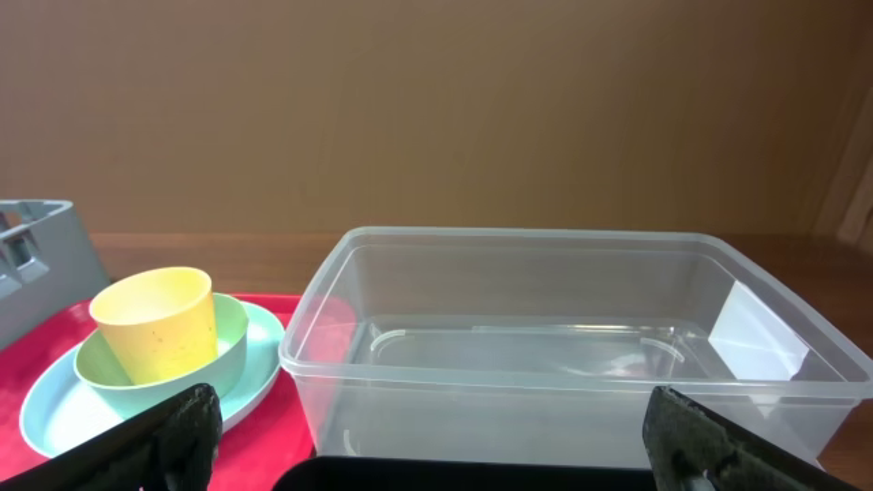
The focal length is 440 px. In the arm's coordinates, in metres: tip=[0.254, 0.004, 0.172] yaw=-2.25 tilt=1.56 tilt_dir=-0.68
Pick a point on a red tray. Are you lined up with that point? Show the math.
Red tray: pixel (265, 445)
Where the gripper would land if lowered vertically: below the picture
Error right in the picture: about -0.118 m
Error up in the picture: about 0.145 m
Picture right, in the arm's axes = (cos(yaw), sin(yaw)) = (cos(-2.25), sin(-2.25)) = (-0.628, -0.778)
Picture up, in the arm's axes = (-sin(yaw), cos(yaw)) = (0.778, -0.628)
Move = error right * picture right + error up * picture up = -0.118 * (-0.628, -0.778) + 0.145 * (0.778, -0.628) = (0.187, 0.001) m
New position = tip + move = (0.254, 0.004) + (0.187, 0.001) = (0.441, 0.005) m
Length of the move = sqrt(0.187^2 + 0.001^2) = 0.187 m
Lined up (within 0.02 m)? 0.187 >= 0.02, so no
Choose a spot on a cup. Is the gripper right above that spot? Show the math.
Cup: pixel (158, 332)
Where the gripper would land if lowered vertically: below the picture
Error right in the picture: about -0.183 m
Error up in the picture: about 0.167 m
Picture right, in the arm's axes = (cos(yaw), sin(yaw)) = (cos(-2.25), sin(-2.25)) = (-0.628, -0.778)
Picture up, in the arm's axes = (-sin(yaw), cos(yaw)) = (0.778, -0.628)
Move = error right * picture right + error up * picture up = -0.183 * (-0.628, -0.778) + 0.167 * (0.778, -0.628) = (0.245, 0.037) m
New position = tip + move = (0.254, 0.004) + (0.245, 0.037) = (0.499, 0.041) m
Length of the move = sqrt(0.245^2 + 0.037^2) = 0.248 m
Lined up (within 0.02 m)? 0.248 >= 0.02, so no
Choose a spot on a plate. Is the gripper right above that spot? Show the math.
Plate: pixel (68, 415)
Where the gripper would land if lowered vertically: below the picture
Error right in the picture: about -0.269 m
Error up in the picture: about 0.165 m
Picture right, in the arm's axes = (cos(yaw), sin(yaw)) = (cos(-2.25), sin(-2.25)) = (-0.628, -0.778)
Picture up, in the arm's axes = (-sin(yaw), cos(yaw)) = (0.778, -0.628)
Move = error right * picture right + error up * picture up = -0.269 * (-0.628, -0.778) + 0.165 * (0.778, -0.628) = (0.297, 0.106) m
New position = tip + move = (0.254, 0.004) + (0.297, 0.106) = (0.551, 0.110) m
Length of the move = sqrt(0.297^2 + 0.106^2) = 0.315 m
Lined up (within 0.02 m)? 0.315 >= 0.02, so no
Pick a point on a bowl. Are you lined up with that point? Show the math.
Bowl: pixel (128, 396)
Where the gripper would land if lowered vertically: below the picture
Error right in the picture: about -0.201 m
Error up in the picture: about 0.145 m
Picture right, in the arm's axes = (cos(yaw), sin(yaw)) = (cos(-2.25), sin(-2.25)) = (-0.628, -0.778)
Picture up, in the arm's axes = (-sin(yaw), cos(yaw)) = (0.778, -0.628)
Move = error right * picture right + error up * picture up = -0.201 * (-0.628, -0.778) + 0.145 * (0.778, -0.628) = (0.239, 0.065) m
New position = tip + move = (0.254, 0.004) + (0.239, 0.065) = (0.493, 0.069) m
Length of the move = sqrt(0.239^2 + 0.065^2) = 0.248 m
Lined up (within 0.02 m)? 0.248 >= 0.02, so no
